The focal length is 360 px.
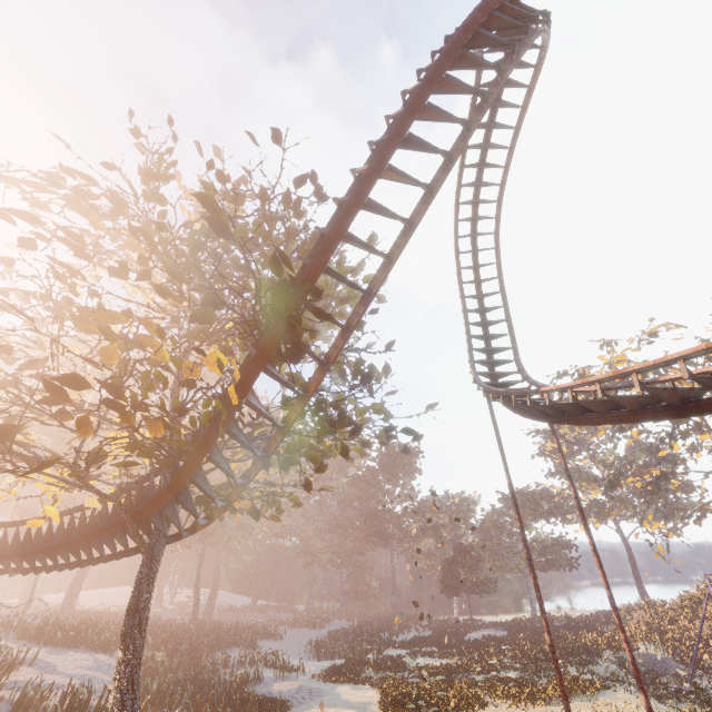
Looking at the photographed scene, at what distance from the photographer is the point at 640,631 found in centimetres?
3216

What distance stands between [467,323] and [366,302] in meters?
11.9

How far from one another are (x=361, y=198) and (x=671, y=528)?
4669 cm

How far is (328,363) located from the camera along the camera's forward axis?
27.2ft

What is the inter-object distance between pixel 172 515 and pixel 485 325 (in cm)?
1639

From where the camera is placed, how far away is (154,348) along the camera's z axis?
7395 millimetres

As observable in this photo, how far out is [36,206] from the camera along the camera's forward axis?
6.44 m

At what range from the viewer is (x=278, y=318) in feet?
26.1

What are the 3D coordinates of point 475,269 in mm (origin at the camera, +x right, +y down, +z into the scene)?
(6734, -4855, 20047)

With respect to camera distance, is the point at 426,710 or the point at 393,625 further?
the point at 393,625

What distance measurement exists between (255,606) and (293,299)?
80.4 metres

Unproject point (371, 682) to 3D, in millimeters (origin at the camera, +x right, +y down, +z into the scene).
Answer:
(922, 20049, 21859)

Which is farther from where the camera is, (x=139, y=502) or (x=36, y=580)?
(x=36, y=580)

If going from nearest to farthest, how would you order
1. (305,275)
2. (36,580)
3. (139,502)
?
(305,275), (139,502), (36,580)

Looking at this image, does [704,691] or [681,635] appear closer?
[704,691]

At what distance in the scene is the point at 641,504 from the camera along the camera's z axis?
51344mm

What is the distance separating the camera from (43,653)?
2242 cm

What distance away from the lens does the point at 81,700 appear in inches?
579

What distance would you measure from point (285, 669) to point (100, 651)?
43.8 feet

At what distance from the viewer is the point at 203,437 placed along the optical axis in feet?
28.0

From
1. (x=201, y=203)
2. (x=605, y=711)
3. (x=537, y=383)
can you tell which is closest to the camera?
(x=201, y=203)

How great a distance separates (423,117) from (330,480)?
7824cm

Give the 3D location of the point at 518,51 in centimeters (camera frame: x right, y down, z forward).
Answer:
(412, -770, 901)
